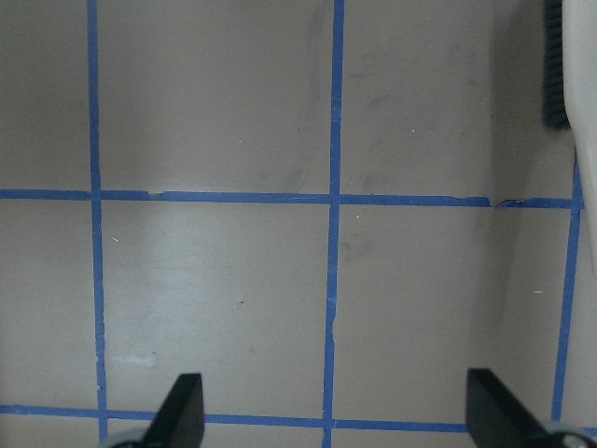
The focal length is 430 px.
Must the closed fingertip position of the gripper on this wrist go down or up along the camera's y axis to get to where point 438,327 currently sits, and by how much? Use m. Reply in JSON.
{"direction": "down", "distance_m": 0.049}

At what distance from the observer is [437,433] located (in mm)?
457

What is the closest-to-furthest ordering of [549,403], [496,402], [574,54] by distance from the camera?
[496,402]
[574,54]
[549,403]

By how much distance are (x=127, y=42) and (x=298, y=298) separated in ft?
1.01

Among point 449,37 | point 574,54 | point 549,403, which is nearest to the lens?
point 574,54

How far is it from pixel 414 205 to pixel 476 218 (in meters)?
0.06

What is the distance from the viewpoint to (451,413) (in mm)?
454

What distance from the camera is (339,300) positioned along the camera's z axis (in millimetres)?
445

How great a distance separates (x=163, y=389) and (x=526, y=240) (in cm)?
40.9

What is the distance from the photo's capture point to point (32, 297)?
1.502 ft

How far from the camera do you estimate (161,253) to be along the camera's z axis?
44.7 cm

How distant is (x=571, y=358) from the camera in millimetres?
442

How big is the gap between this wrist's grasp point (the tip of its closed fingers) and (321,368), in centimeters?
30.9

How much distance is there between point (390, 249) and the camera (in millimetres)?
437

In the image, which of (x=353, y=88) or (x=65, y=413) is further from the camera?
(x=65, y=413)

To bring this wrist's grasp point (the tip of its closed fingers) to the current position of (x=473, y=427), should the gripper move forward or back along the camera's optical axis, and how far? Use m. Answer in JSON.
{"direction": "back", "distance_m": 0.018}

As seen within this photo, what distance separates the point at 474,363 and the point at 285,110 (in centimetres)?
32.3

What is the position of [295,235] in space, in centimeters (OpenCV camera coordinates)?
(-0.9, 1.5, 43.9)

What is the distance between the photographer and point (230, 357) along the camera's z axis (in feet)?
1.50

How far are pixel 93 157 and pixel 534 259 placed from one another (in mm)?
457

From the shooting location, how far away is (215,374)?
45.9 centimetres

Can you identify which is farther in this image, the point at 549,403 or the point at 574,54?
the point at 549,403

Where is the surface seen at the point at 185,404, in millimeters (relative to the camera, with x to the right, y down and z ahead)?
(-34, 52, 123)

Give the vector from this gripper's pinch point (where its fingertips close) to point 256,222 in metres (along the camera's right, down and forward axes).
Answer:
(-0.060, -0.058, 0.280)

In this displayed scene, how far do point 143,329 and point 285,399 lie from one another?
0.17 m

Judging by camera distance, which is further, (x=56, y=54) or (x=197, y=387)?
(x=56, y=54)

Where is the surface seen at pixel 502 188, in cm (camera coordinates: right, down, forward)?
(19.6, -3.3, 42.6)
